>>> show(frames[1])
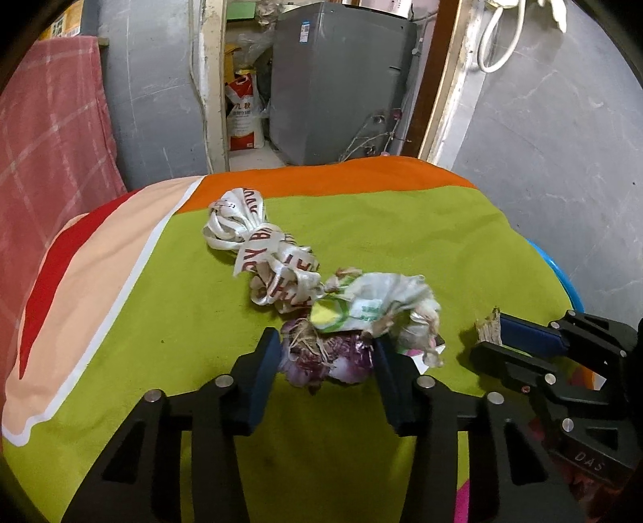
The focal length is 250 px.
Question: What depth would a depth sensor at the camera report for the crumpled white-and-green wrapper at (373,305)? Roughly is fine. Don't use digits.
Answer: nine centimetres

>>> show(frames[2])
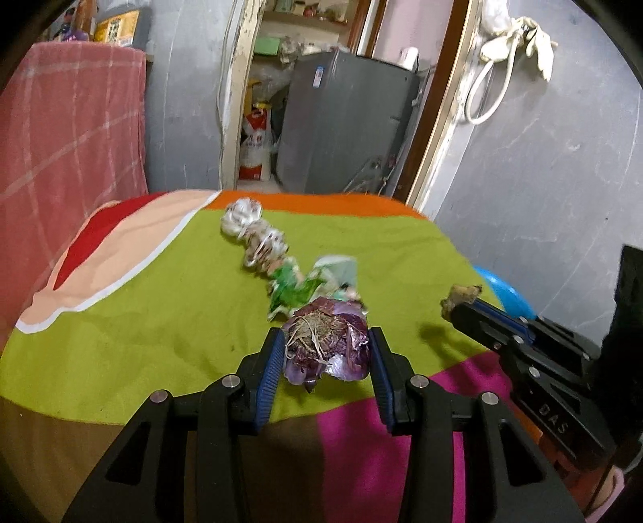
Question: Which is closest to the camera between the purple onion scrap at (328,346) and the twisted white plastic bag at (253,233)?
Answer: the purple onion scrap

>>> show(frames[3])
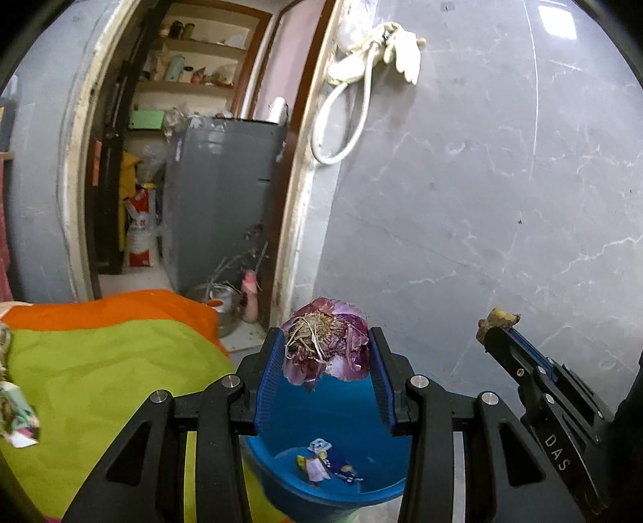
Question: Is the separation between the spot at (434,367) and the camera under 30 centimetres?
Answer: no

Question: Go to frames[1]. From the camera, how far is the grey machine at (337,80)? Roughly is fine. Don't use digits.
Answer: seventy-six centimetres

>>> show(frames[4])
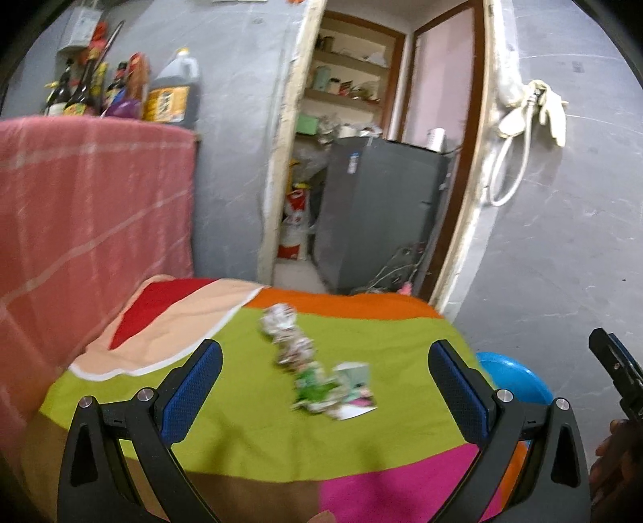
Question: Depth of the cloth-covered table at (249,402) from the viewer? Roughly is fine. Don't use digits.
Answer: nineteen centimetres

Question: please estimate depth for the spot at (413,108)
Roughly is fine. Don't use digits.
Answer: one hundred forty-three centimetres

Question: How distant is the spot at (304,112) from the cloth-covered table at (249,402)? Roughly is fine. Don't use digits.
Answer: one hundred ninety-nine centimetres

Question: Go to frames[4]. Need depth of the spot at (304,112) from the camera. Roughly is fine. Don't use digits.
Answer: one hundred sixty-four centimetres

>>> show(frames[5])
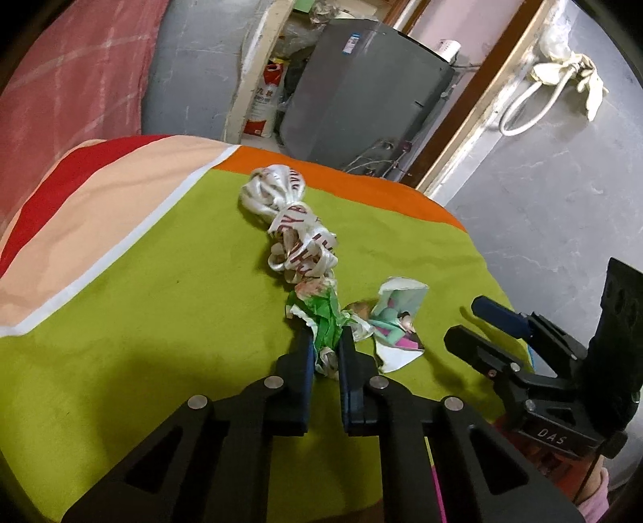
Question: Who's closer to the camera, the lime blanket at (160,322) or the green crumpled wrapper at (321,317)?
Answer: the lime blanket

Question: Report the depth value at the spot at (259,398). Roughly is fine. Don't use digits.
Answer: seven centimetres

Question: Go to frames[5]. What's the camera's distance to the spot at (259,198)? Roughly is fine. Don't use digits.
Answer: fifteen centimetres

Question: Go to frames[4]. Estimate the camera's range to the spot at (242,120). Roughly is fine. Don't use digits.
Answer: fifty-four centimetres

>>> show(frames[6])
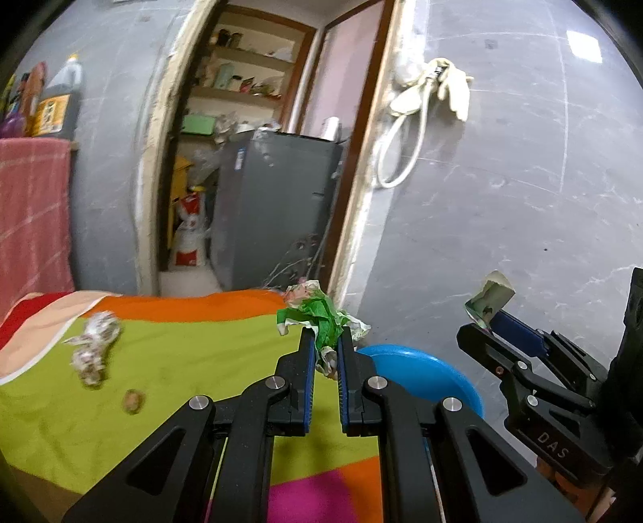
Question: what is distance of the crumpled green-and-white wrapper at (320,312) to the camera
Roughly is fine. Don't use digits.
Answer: twelve centimetres

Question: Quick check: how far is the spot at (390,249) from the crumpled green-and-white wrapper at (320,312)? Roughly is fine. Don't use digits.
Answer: eighty-five centimetres

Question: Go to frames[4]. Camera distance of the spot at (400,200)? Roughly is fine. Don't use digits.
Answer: one hundred thirteen centimetres

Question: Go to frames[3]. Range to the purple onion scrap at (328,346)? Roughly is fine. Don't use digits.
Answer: ten centimetres

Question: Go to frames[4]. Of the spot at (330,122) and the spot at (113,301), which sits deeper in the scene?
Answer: the spot at (330,122)

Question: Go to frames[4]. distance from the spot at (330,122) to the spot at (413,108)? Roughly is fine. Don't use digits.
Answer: sixty-four centimetres

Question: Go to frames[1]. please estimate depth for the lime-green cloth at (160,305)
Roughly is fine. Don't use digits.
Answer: twelve centimetres

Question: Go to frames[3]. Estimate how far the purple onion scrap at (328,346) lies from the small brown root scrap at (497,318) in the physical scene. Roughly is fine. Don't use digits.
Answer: twelve centimetres

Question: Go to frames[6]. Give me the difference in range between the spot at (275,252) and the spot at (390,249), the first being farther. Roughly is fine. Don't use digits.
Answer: twenty-seven centimetres

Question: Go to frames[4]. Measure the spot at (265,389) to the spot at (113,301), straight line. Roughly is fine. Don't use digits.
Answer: twenty-four centimetres

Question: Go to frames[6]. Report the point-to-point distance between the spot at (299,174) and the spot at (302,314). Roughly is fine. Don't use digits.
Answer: one hundred eight centimetres

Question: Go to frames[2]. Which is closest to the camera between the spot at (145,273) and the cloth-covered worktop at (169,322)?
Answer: the cloth-covered worktop at (169,322)

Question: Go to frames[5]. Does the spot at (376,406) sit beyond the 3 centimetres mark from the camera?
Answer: yes

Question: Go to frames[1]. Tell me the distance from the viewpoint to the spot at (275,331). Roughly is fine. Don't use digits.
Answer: eleven centimetres

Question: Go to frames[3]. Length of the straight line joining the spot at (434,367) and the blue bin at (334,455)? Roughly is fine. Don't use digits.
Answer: thirty-five centimetres

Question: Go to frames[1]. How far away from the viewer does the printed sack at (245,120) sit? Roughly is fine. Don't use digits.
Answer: one hundred eighteen centimetres

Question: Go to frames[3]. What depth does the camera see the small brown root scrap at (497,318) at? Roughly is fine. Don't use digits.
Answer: thirteen centimetres

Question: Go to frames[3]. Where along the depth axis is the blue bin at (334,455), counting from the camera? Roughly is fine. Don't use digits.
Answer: forty-three centimetres

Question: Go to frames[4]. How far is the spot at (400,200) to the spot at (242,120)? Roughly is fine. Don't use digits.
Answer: eighty-three centimetres

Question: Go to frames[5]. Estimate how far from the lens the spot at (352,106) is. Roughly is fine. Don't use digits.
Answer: eighty-five centimetres

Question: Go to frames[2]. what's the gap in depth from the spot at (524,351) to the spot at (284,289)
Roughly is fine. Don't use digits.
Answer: seven centimetres

